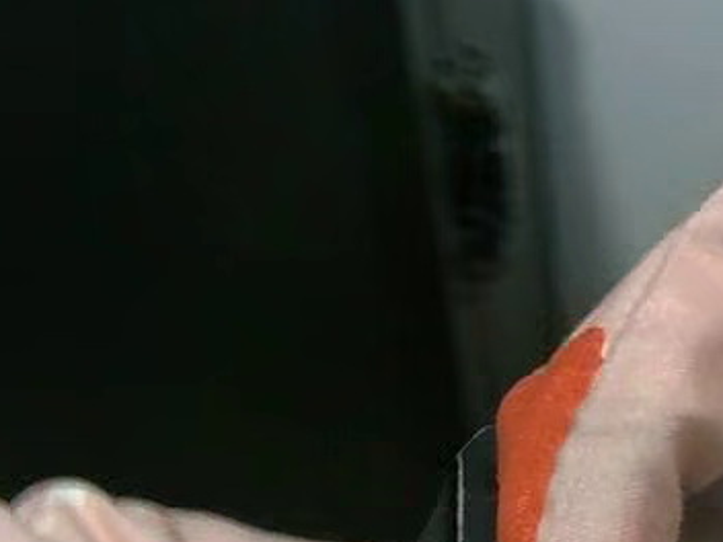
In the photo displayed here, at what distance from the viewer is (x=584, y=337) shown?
8.1 centimetres

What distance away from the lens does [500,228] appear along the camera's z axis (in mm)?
440

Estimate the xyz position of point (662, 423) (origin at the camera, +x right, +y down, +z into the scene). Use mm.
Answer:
(26, 13, 68)

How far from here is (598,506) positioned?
6.6cm

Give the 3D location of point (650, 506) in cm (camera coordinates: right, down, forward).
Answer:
(2.4, 1.9, 6.6)

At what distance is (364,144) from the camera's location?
364 millimetres

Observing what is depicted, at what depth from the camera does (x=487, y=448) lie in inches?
3.25

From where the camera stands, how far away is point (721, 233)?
0.081 metres

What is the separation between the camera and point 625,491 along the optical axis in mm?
66

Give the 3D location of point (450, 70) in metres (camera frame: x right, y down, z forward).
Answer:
(0.040, -0.087, 0.373)

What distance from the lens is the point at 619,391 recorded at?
71 millimetres

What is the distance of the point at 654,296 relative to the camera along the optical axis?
0.077 metres
